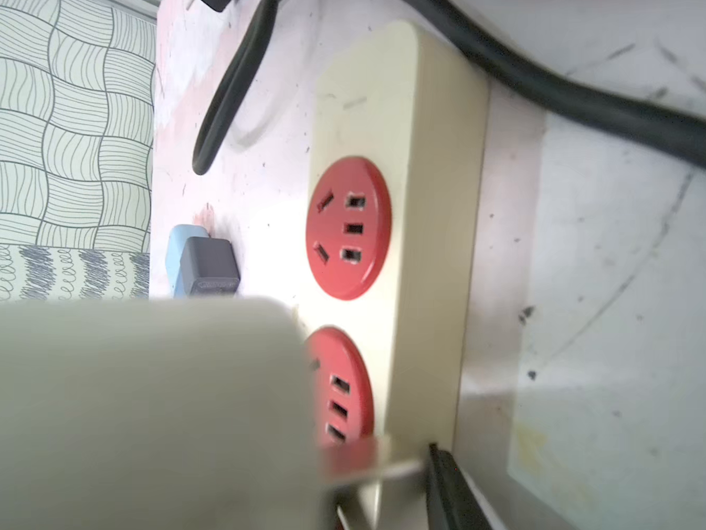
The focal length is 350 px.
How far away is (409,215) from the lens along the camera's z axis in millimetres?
83

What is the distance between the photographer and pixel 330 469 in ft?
0.262

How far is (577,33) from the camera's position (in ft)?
0.256

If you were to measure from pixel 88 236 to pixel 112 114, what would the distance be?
0.164 meters

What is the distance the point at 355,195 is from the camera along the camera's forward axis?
0.304ft

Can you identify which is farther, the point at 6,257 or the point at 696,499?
the point at 6,257

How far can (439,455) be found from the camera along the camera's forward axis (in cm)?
8.7

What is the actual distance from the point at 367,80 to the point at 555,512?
11.0cm

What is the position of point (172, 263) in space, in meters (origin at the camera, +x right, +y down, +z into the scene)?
(-0.133, -0.001, 0.273)

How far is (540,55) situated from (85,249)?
0.585 m

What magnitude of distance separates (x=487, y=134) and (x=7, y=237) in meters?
0.582

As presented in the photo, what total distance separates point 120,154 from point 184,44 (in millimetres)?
227

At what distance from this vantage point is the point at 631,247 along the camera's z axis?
0.068m

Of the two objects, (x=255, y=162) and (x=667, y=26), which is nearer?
(x=667, y=26)

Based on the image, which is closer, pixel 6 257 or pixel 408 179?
pixel 408 179

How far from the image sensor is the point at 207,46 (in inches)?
12.53

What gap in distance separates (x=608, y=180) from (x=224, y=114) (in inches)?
6.08

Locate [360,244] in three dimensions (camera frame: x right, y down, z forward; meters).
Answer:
(0.002, -0.005, 0.090)

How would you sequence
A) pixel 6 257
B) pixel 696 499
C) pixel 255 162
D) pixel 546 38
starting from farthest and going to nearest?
pixel 6 257 → pixel 255 162 → pixel 546 38 → pixel 696 499

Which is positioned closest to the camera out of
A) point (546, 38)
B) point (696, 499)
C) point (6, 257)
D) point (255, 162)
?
point (696, 499)

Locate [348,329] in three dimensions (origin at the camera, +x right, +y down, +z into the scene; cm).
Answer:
(-0.1, 1.6, 9.6)

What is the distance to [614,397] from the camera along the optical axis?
0.070 m

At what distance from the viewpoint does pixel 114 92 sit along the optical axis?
1.734 ft
